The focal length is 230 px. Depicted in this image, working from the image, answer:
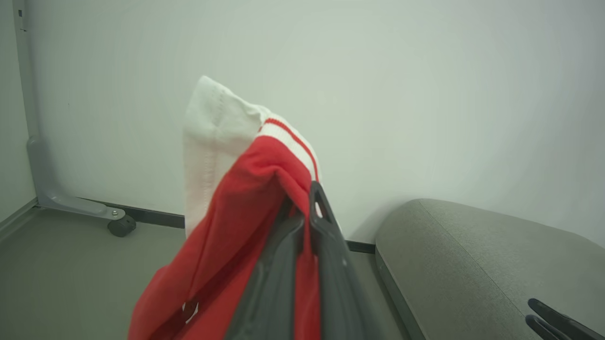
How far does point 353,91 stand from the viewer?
582 millimetres

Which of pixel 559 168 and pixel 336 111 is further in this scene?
pixel 559 168

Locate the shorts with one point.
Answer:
[236,203]

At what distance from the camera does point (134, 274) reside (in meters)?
0.537

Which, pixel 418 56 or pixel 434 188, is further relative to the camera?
pixel 434 188

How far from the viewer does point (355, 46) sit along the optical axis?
1.735 feet

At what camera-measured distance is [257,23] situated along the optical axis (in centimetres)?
48.2

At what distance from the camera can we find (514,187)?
32.77 inches

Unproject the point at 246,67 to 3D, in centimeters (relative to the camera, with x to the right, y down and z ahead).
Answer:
(-13.2, -26.1, 52.1)

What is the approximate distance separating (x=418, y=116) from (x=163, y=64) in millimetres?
655

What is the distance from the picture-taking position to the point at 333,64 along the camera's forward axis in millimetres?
543

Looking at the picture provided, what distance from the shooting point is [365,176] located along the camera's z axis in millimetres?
715

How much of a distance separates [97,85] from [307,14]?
49.6cm

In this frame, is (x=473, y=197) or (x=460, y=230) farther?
(x=473, y=197)

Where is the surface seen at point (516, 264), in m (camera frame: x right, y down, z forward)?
(0.475, 0.190, 0.488)

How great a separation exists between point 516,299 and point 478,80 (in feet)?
1.782

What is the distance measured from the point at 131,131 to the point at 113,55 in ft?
0.557

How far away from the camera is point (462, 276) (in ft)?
1.623
